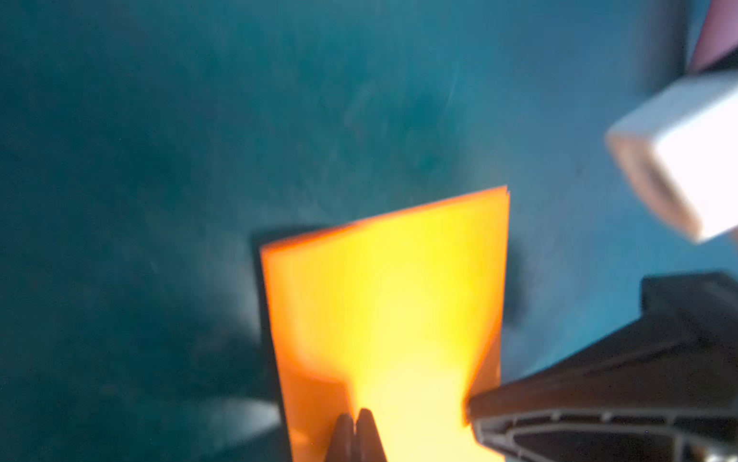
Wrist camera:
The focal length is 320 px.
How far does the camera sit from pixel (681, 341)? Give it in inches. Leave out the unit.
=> 4.4
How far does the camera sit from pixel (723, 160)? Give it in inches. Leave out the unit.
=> 2.8
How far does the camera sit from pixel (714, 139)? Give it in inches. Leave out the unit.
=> 2.9
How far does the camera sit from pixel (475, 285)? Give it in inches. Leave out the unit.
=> 4.9
